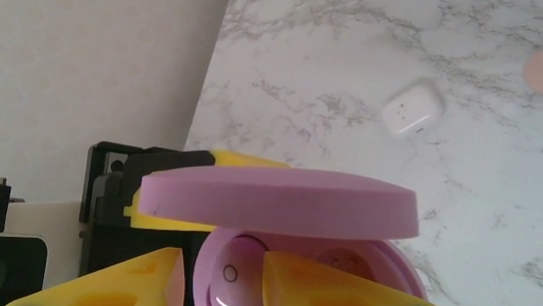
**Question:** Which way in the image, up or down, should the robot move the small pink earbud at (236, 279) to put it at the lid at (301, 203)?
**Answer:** up

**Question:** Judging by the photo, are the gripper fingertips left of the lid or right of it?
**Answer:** left

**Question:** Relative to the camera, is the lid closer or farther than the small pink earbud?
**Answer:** closer

